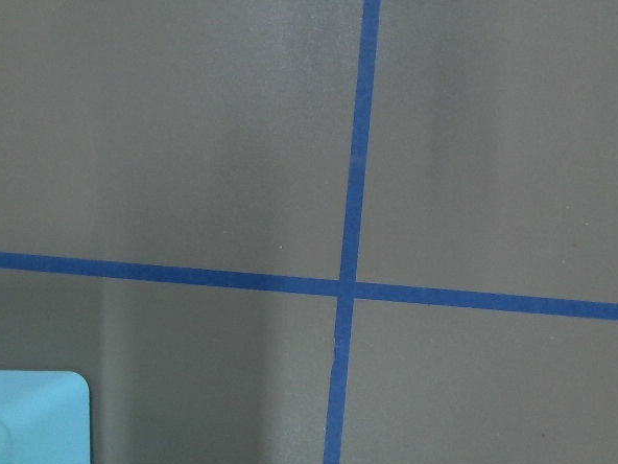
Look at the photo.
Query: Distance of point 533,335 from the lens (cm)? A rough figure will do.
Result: 29 cm
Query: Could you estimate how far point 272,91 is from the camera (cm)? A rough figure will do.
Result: 29 cm
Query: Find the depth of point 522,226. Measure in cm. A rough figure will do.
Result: 29 cm
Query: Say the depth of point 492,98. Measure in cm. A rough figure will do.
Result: 29 cm
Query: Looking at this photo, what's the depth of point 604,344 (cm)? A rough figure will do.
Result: 29 cm
